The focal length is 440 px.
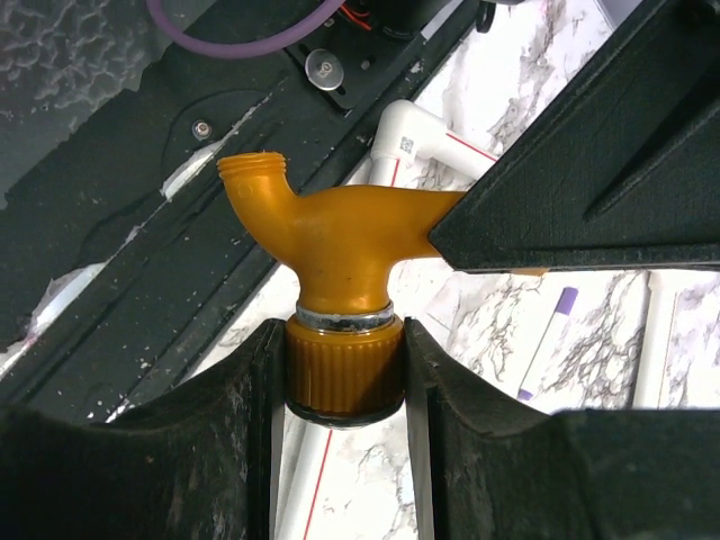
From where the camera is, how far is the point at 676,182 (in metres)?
0.095

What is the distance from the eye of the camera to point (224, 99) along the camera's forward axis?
0.294 m

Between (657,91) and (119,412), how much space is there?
0.992ft

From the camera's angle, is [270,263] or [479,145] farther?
[479,145]

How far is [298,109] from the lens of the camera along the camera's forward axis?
0.320 meters

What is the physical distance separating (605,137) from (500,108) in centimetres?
34.1

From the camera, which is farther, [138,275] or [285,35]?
[138,275]

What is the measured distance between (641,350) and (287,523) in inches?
17.01

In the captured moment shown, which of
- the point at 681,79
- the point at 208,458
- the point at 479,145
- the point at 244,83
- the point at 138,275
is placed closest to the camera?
the point at 208,458

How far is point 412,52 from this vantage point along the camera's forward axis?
366mm

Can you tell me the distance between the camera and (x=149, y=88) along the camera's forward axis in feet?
0.899

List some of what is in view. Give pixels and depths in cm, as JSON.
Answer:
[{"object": "faucet", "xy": [339, 243], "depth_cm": 11.8}]

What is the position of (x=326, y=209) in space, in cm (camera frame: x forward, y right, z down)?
(11.7, -1.0, -1.7)

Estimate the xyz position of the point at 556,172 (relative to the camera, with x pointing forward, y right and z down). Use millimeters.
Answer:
(103, 45, -24)

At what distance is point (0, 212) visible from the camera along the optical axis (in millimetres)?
240

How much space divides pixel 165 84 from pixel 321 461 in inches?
10.51

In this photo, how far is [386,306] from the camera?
12.9 centimetres

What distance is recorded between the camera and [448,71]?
38.2 cm
